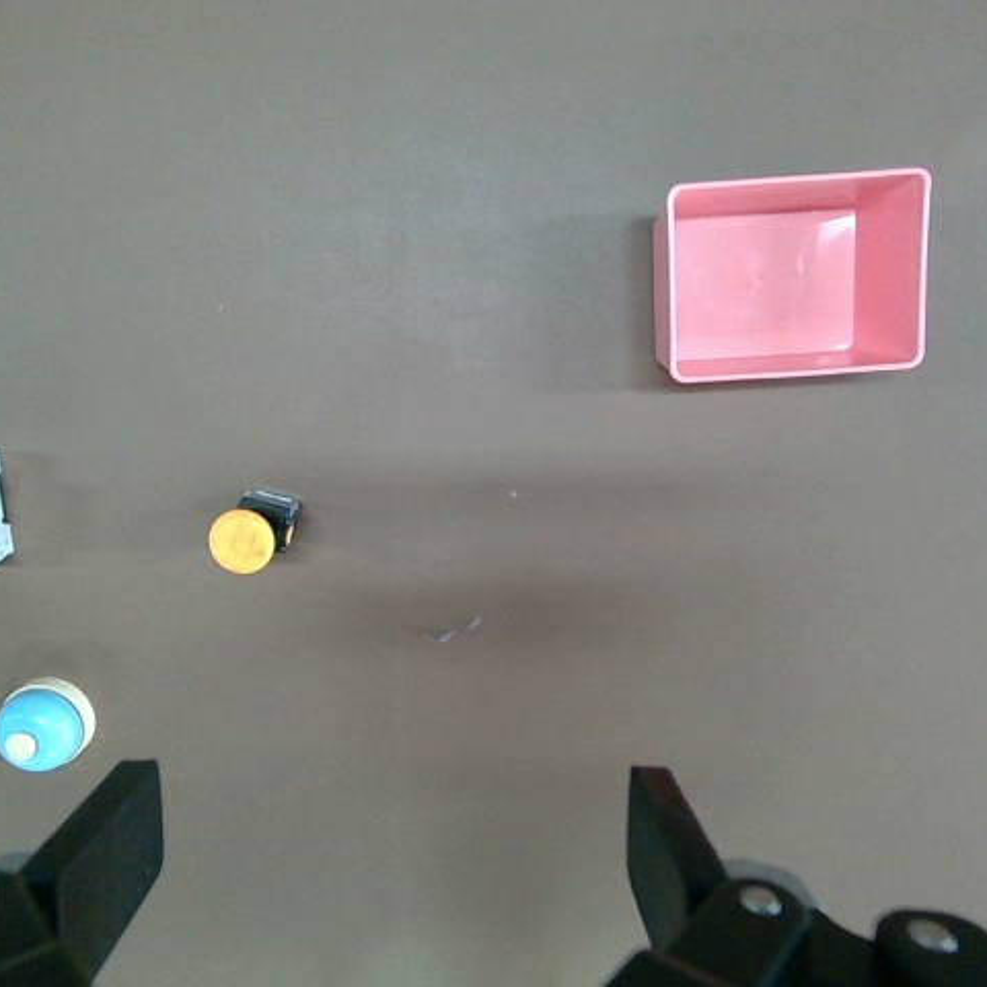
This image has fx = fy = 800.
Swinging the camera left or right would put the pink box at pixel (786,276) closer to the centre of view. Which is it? Right.
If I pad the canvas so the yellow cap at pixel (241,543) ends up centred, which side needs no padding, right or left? Right.
